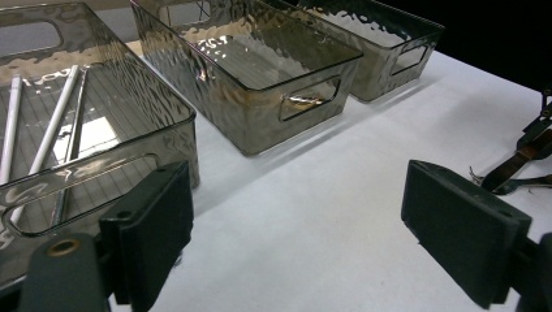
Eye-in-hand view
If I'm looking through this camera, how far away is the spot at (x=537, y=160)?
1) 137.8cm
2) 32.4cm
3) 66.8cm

2) 32.4cm

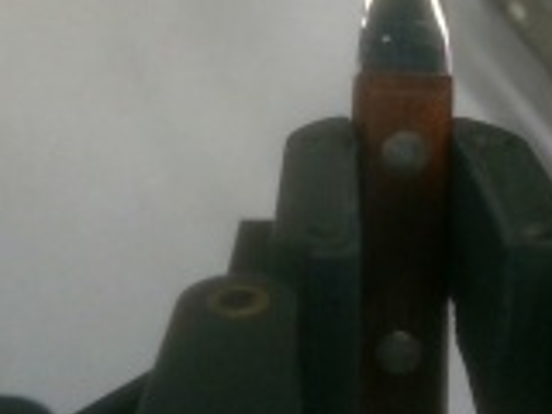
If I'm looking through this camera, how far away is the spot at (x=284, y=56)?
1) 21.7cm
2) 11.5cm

1) 21.7cm

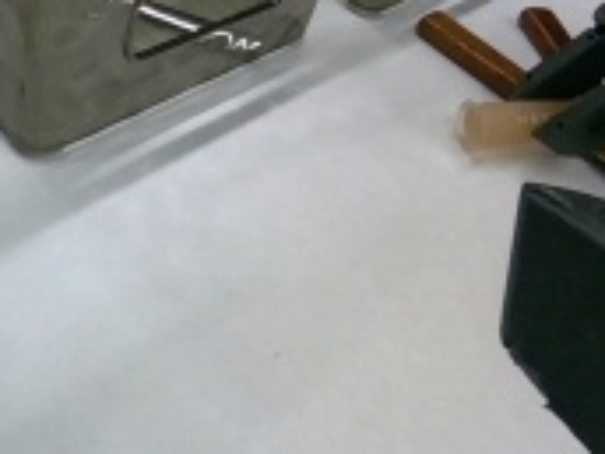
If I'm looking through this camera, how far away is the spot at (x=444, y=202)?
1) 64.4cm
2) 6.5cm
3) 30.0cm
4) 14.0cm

3) 30.0cm

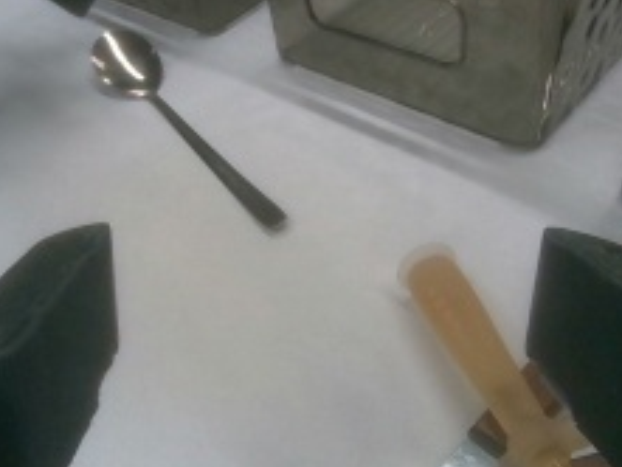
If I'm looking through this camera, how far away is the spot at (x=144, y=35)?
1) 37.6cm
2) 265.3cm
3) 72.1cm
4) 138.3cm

1) 37.6cm

